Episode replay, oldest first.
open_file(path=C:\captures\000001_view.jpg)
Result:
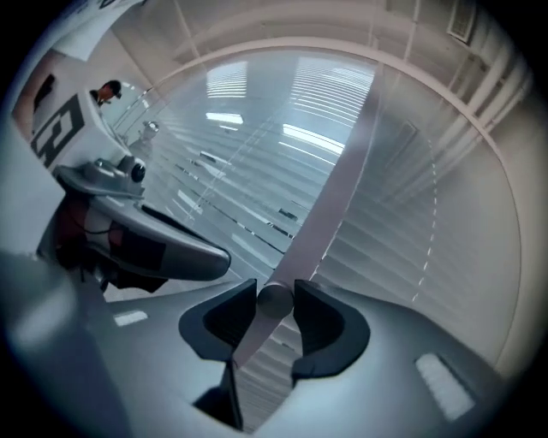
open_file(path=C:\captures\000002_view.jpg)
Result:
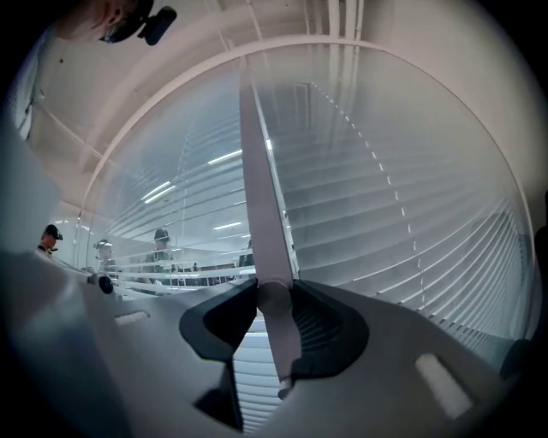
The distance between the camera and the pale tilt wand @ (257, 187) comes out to 5.2 inches.
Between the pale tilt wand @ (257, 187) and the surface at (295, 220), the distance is 2.4 inches.
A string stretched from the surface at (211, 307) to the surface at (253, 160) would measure 5.5 inches.
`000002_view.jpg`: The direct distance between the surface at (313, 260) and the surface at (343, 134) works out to 8.1 inches.
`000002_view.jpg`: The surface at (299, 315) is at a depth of 3.4 inches.
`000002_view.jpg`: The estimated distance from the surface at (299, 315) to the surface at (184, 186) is 10.7 inches.
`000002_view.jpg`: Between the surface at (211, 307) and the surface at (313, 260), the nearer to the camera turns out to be the surface at (211, 307).
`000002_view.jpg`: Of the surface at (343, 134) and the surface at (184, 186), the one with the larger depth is the surface at (184, 186).
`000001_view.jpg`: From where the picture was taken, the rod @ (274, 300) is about 3.6 inches away.
